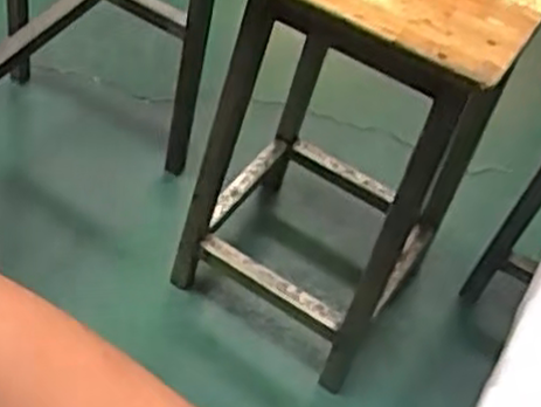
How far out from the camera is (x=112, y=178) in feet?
5.162

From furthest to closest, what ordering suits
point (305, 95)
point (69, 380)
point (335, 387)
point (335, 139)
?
point (335, 139) → point (305, 95) → point (335, 387) → point (69, 380)

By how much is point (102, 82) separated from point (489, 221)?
2.713 feet

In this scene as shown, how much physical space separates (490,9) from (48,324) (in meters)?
0.821

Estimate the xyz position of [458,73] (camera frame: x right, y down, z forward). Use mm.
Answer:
(198, -140, 934)

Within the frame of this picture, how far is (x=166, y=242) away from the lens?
1.523 metres

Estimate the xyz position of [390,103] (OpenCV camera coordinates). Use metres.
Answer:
(0.256, -0.217, 1.877)

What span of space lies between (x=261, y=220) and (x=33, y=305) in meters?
1.324

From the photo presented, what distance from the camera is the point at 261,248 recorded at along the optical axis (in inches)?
62.77

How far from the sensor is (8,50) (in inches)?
46.37

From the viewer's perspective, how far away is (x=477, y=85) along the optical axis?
3.099 feet

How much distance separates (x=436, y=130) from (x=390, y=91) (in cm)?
85.4

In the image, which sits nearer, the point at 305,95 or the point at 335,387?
the point at 335,387

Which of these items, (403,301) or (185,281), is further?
(403,301)

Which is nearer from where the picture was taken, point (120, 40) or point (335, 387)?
point (335, 387)

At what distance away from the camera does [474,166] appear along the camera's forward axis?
1844mm

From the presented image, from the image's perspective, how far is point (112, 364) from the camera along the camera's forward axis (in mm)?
307

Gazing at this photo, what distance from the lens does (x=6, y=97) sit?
1599 millimetres

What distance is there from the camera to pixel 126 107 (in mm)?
1742

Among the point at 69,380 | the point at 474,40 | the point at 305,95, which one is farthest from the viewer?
the point at 305,95

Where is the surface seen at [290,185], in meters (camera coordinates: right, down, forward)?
(0.036, -0.036, 1.662)

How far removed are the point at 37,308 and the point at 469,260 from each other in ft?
4.612

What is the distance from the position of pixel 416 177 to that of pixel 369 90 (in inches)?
31.23
